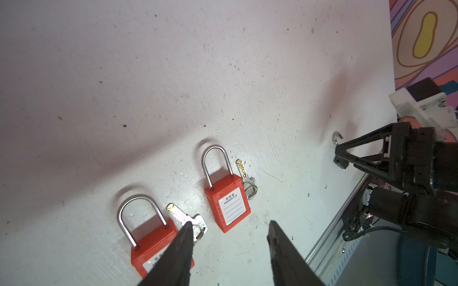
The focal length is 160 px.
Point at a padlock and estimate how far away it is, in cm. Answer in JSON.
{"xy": [226, 196], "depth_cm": 16.7}
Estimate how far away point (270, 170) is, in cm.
22.5
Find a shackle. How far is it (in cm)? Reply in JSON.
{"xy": [145, 197], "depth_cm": 13.6}
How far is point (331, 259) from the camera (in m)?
0.328
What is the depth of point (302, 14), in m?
0.233
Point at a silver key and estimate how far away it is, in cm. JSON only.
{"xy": [199, 225], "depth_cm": 17.4}
